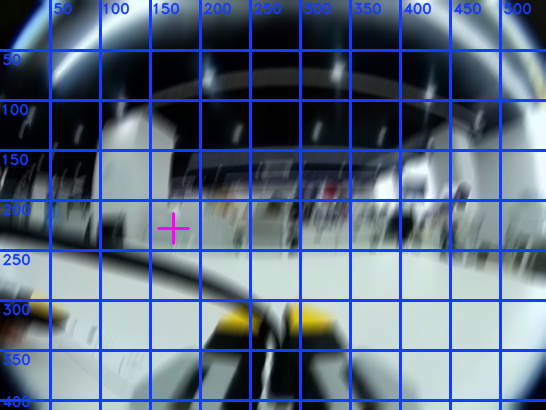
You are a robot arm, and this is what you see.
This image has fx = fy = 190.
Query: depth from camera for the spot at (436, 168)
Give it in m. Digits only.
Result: 2.77
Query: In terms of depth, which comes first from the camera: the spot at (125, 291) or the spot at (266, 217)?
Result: spot at (125, 291)
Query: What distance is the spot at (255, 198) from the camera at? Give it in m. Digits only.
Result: 4.91
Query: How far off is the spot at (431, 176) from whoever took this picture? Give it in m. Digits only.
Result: 3.99
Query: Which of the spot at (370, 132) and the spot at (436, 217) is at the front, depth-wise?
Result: spot at (436, 217)
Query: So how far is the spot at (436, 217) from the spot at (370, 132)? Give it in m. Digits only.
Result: 2.42
